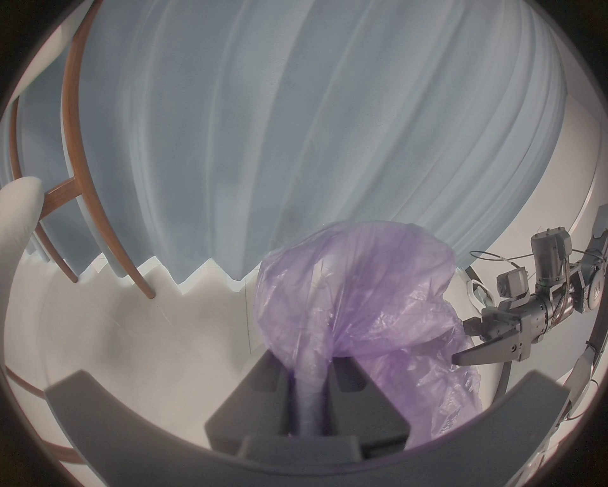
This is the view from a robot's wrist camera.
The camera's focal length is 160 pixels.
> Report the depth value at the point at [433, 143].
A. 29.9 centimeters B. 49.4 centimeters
A.
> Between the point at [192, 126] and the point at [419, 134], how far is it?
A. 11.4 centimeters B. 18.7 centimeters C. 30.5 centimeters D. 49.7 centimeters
D.
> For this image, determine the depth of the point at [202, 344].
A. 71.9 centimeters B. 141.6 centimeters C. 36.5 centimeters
C.
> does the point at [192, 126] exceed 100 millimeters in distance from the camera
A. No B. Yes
B.
